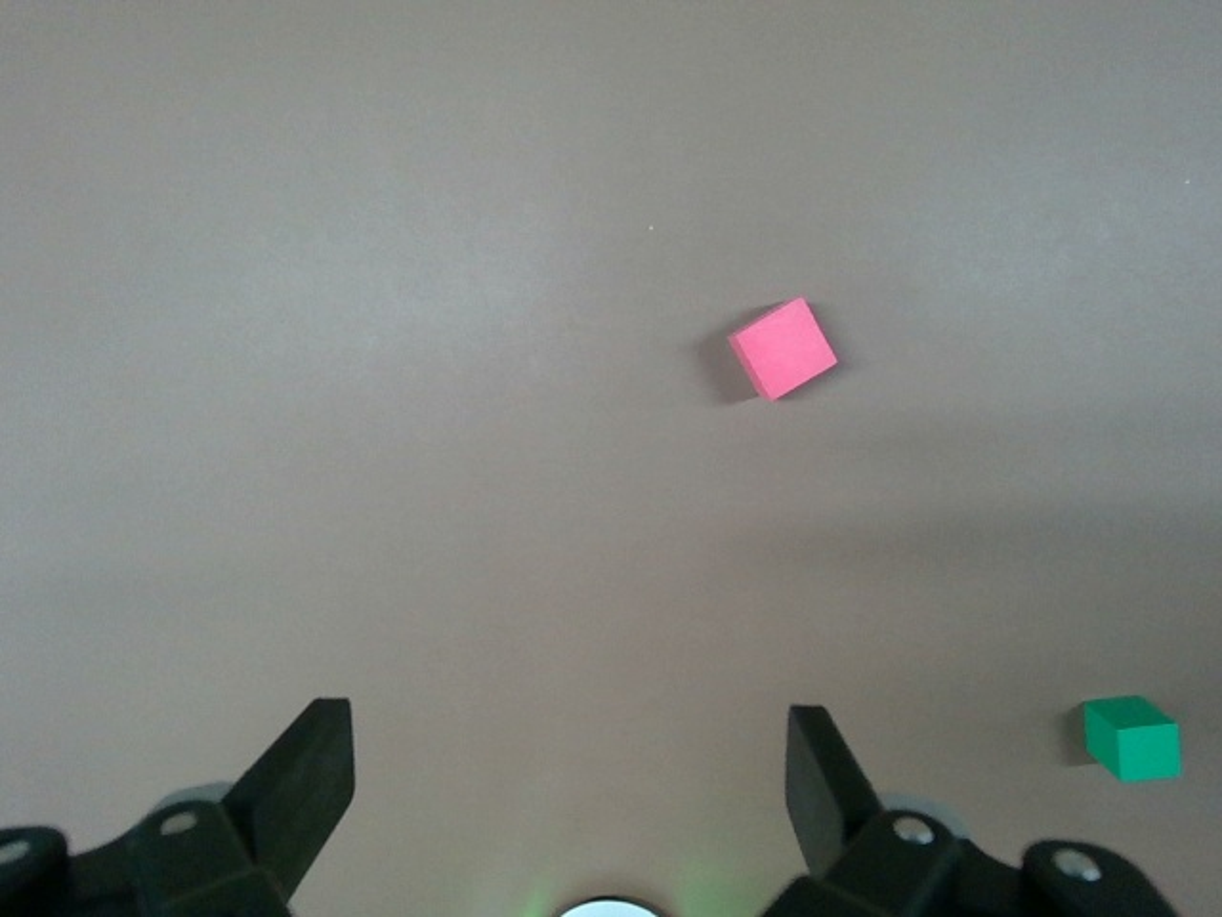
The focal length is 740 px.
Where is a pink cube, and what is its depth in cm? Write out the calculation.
Pixel: (783, 348)
Endpoints: (746, 370), (819, 328)
Span in the image = sqrt((819 - 746)**2 + (370 - 328)**2) = 84 px
True span ~ 6.4 cm
Depth = focal length * true span / span in the image = 740 * 6.4 / 84 = 56.4 cm
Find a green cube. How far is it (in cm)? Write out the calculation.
Pixel: (1131, 734)
Endpoints: (1130, 696), (1134, 780)
Span in the image = sqrt((1134 - 1130)**2 + (780 - 696)**2) = 84 px
True span ~ 7.2 cm
Depth = focal length * true span / span in the image = 740 * 7.2 / 84 = 63.4 cm
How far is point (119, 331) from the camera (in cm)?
65.6
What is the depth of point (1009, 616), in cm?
65.7
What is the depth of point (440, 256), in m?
0.63
